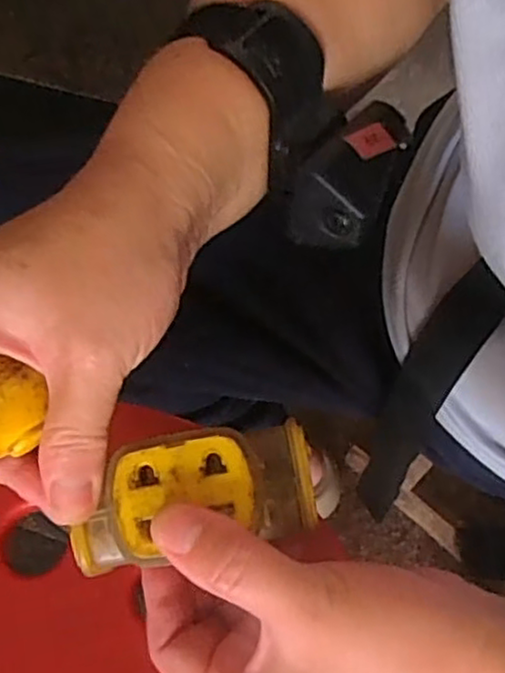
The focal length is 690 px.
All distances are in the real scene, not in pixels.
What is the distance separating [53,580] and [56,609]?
1.2cm

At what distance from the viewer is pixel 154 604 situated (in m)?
0.24

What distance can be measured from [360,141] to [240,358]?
198 mm

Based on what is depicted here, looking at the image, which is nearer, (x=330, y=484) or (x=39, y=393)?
(x=39, y=393)

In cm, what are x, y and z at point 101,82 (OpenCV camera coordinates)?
(-23.5, -39.1, 111.2)

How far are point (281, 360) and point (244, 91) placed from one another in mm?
221

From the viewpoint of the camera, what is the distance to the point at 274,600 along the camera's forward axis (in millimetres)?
191

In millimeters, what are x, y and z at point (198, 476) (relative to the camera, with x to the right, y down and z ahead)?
(-17, 44, 210)

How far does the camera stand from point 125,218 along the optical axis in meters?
0.21

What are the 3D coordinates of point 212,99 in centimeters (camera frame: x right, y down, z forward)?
(-1.4, -7.9, 24.1)

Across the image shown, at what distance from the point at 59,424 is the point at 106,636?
0.420 feet

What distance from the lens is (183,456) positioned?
0.699 feet

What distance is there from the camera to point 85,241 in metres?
0.21

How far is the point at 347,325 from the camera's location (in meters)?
0.43

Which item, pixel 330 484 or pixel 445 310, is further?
pixel 330 484

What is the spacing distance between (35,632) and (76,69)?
3.274 ft

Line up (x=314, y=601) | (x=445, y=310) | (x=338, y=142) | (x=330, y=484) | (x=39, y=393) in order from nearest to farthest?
(x=314, y=601) < (x=39, y=393) < (x=338, y=142) < (x=445, y=310) < (x=330, y=484)

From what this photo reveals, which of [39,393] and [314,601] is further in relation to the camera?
[39,393]

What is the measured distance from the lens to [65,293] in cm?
20.2

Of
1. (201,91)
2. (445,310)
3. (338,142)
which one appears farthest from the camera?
(445,310)

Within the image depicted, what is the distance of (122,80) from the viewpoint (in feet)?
3.64

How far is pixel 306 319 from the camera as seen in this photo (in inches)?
16.96

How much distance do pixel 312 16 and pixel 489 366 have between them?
0.18m
